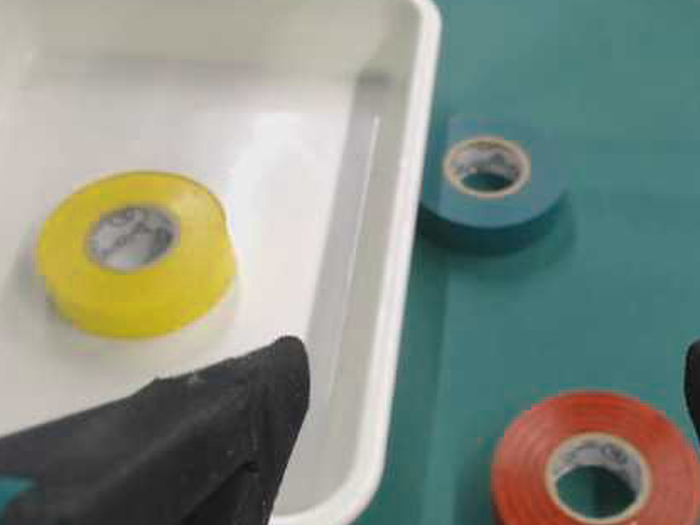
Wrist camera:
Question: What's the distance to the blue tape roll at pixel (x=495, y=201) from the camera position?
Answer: About 45.4 centimeters

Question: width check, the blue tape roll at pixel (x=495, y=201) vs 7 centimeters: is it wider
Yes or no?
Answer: No

